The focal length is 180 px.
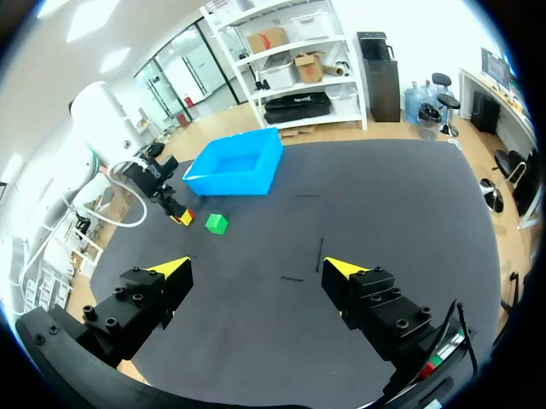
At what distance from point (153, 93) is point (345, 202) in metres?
4.580

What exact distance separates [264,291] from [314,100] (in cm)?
185.3

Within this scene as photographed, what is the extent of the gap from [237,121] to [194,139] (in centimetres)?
85.2

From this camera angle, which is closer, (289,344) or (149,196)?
(289,344)

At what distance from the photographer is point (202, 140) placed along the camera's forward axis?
2.679 m

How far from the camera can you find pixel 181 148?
2849mm

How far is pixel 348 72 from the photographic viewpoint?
124.7 centimetres

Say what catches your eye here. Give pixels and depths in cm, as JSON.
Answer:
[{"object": "green cube", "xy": [217, 223], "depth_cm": 35.0}]

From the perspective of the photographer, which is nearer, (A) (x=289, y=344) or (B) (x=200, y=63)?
(A) (x=289, y=344)

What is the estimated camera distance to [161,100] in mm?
3273

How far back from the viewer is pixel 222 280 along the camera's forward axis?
11.49 inches

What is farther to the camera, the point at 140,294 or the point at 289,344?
the point at 289,344

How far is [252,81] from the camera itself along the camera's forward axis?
9.484 feet

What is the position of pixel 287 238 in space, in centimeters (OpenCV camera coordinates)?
(4.1, 6.8, 30.4)

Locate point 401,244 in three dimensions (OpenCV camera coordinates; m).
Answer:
(0.211, 0.070, 0.211)

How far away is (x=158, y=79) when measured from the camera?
9.848 ft

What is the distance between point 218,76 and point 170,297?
4089mm

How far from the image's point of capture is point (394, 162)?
1.011ft
